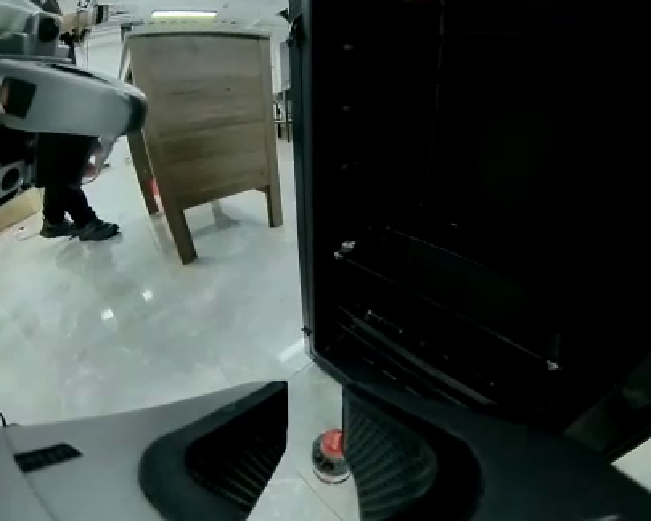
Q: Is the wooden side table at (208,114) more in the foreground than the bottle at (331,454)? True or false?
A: false
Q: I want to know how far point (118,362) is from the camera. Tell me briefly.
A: The range from the camera to point (118,362) is 46.0 cm.
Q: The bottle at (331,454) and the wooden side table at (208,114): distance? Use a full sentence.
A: The segment joining the bottle at (331,454) and the wooden side table at (208,114) has a length of 89.7 cm.
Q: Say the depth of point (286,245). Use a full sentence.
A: The estimated depth of point (286,245) from the camera is 93.3 cm.
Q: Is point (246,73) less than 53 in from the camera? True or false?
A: true
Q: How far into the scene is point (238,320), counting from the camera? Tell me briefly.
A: The range from the camera to point (238,320) is 60.1 cm.
